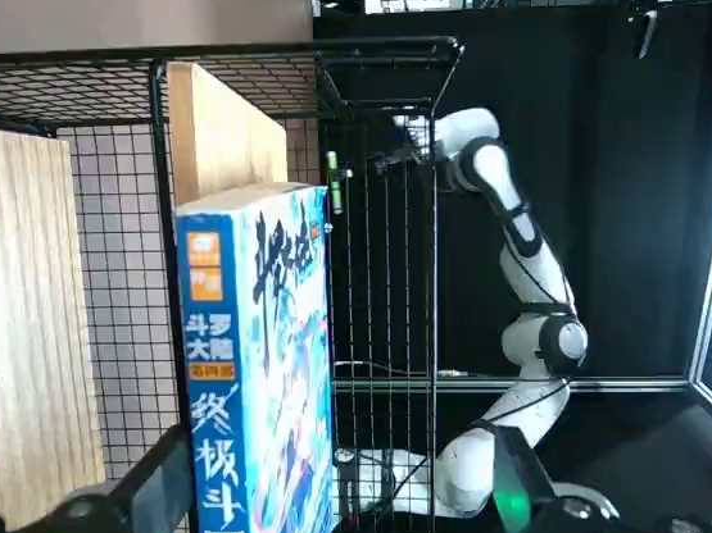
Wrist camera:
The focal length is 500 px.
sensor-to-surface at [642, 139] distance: 133 cm
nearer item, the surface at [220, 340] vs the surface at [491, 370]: the surface at [220, 340]
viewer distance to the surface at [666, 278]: 141 cm
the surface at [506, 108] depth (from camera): 134 cm
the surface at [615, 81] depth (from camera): 130 cm
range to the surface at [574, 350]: 98 cm
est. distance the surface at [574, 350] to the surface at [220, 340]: 98 cm
